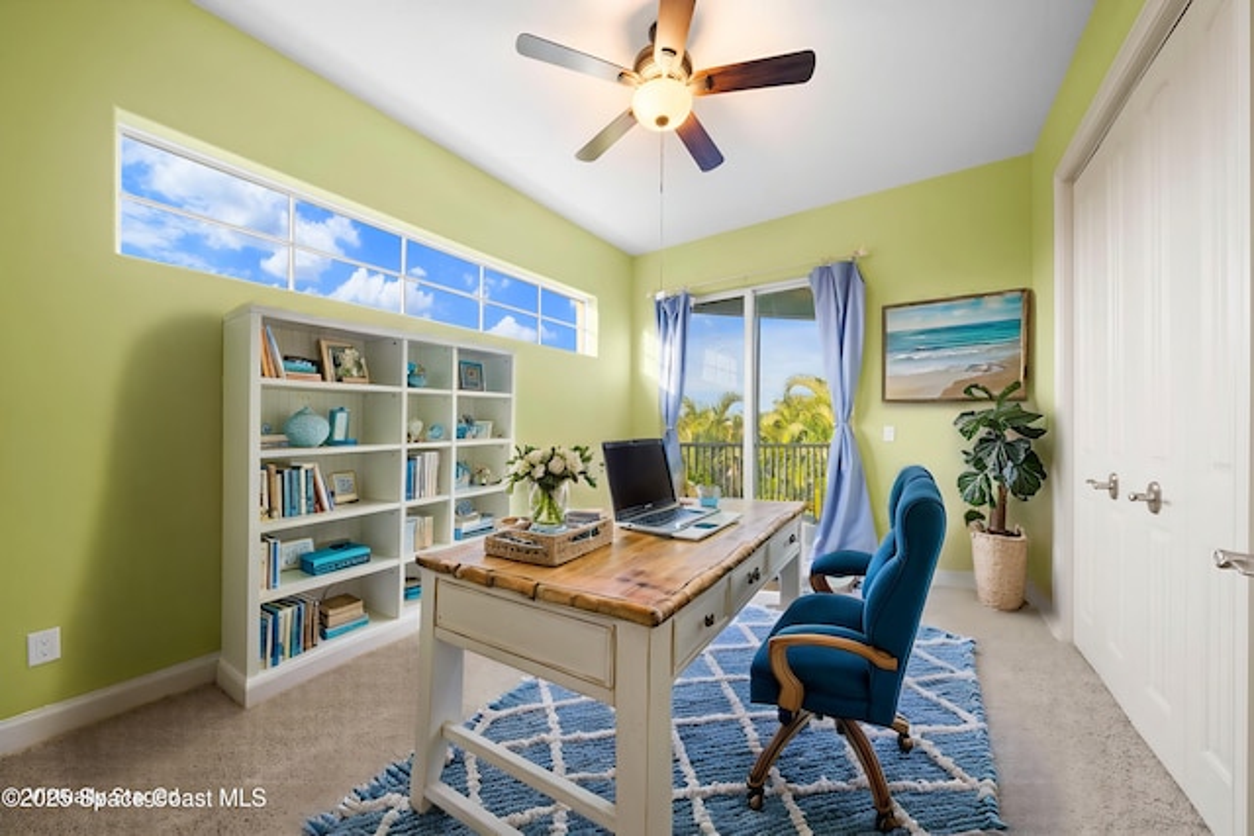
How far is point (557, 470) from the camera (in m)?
1.477
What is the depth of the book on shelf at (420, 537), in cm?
281.6
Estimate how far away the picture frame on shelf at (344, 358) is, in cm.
252.9
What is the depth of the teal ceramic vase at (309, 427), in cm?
229.1
